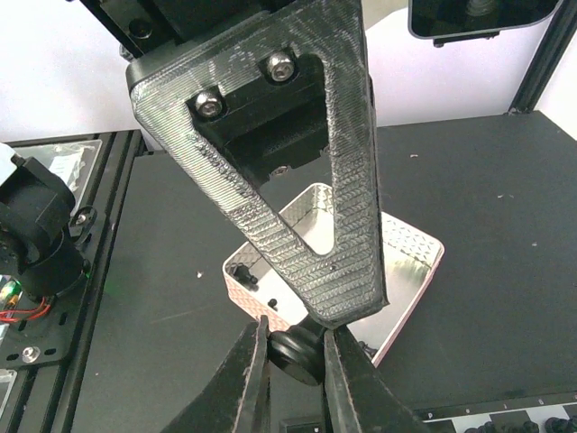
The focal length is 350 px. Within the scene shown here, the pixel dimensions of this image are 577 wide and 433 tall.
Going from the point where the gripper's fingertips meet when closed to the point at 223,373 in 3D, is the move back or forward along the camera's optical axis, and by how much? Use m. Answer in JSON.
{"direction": "back", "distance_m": 0.031}

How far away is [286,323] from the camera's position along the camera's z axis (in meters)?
0.31

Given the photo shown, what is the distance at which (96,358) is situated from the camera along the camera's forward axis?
343mm

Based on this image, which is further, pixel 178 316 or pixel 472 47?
pixel 472 47

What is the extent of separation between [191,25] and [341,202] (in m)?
0.06

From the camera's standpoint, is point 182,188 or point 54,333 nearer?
point 54,333

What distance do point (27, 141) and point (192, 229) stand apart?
389mm

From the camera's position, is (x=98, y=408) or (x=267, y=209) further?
(x=98, y=408)

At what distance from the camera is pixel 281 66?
0.281ft

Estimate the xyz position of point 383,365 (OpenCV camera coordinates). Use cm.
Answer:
(9.3, 14.0, 33.1)

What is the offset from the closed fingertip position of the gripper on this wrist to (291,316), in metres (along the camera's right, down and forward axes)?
(0.004, 0.069, 0.270)

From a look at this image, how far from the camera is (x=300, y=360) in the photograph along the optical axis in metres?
0.07

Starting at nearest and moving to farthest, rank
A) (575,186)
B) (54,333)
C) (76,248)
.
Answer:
(54,333) < (76,248) < (575,186)

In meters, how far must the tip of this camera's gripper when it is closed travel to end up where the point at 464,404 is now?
0.27

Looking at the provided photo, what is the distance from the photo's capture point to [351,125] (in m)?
0.08

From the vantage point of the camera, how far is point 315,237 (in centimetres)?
43.8

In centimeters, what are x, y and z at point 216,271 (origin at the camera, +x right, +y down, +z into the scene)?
(-7.9, 6.3, 41.0)

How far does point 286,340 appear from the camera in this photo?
0.254ft

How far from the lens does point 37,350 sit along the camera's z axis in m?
0.34

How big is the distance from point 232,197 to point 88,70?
0.59 metres

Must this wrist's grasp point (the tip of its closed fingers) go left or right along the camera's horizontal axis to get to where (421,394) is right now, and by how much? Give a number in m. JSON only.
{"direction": "right", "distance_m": 0.119}

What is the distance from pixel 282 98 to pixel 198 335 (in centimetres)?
31.5

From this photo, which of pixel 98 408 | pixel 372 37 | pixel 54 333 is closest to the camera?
pixel 98 408

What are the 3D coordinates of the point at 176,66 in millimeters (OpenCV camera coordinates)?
(-27, -37, 87)

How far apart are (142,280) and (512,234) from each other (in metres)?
0.45

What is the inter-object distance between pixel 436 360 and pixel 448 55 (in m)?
0.52

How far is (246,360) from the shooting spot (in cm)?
6.9
